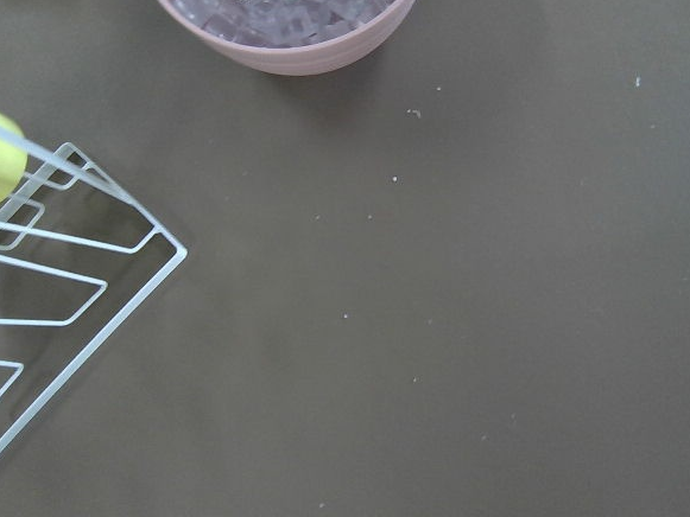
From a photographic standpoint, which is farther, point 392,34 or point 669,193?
point 392,34

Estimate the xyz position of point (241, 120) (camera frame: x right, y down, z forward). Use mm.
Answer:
(-80, -108, 432)

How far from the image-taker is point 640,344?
375 millimetres

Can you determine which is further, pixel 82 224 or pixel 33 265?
pixel 82 224

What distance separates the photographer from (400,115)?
0.419 meters

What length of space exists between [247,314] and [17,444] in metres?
0.195

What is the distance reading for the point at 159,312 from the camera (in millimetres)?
415

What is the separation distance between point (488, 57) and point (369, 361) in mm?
246

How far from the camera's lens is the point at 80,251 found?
0.428m

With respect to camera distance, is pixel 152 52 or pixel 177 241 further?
pixel 152 52

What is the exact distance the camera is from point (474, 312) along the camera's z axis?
1.280 ft

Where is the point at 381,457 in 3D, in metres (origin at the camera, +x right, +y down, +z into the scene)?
(0.025, 0.137, 0.382)

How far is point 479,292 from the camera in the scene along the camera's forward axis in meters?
0.392

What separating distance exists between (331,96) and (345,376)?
21.3 centimetres

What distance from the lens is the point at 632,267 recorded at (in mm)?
383

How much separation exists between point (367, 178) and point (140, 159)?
0.587 ft

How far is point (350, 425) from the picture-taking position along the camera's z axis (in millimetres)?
387

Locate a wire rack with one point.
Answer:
(48,274)
